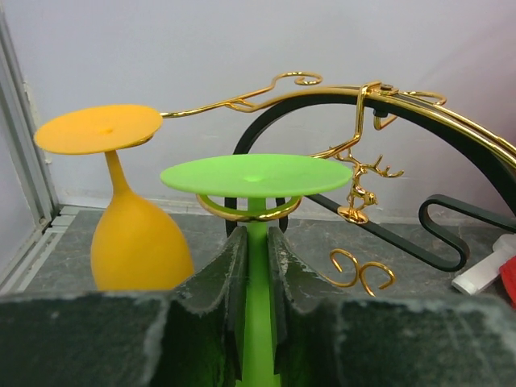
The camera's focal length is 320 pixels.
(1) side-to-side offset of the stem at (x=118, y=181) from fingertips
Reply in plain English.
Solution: About 10.2cm to the left, I think.
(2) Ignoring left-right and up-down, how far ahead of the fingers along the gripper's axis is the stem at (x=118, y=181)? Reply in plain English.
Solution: Something like 7.2cm.
